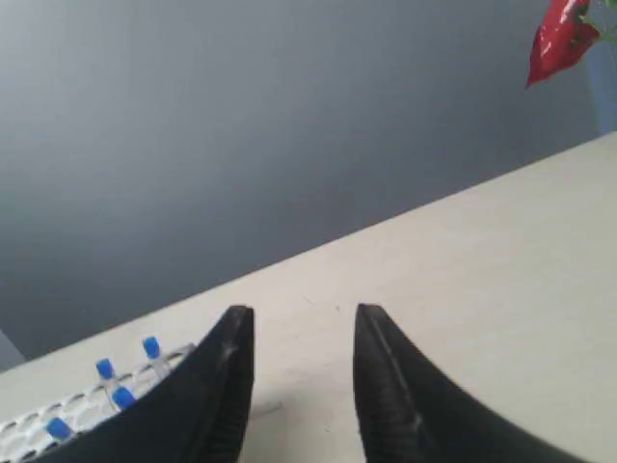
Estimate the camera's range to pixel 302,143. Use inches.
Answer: 36.4 in
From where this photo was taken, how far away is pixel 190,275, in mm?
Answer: 1039 mm
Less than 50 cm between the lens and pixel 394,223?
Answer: no
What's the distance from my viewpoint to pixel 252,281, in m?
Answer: 0.712 m
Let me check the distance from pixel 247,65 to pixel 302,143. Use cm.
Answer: 17.6 cm
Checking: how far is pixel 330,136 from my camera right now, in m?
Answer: 0.920 m
